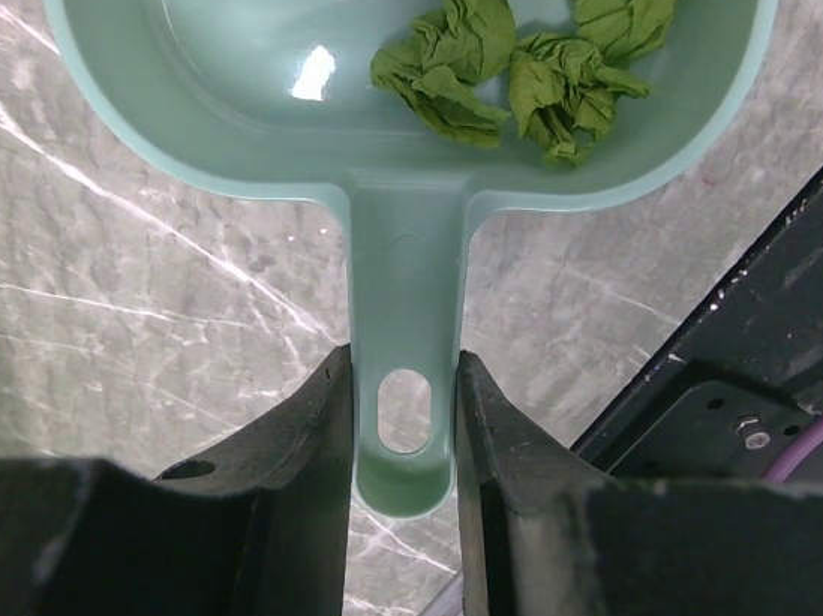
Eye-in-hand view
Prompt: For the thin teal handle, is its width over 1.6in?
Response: no

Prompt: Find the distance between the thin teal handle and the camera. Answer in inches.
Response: 5.0in

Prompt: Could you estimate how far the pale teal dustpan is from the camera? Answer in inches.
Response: 5.6in

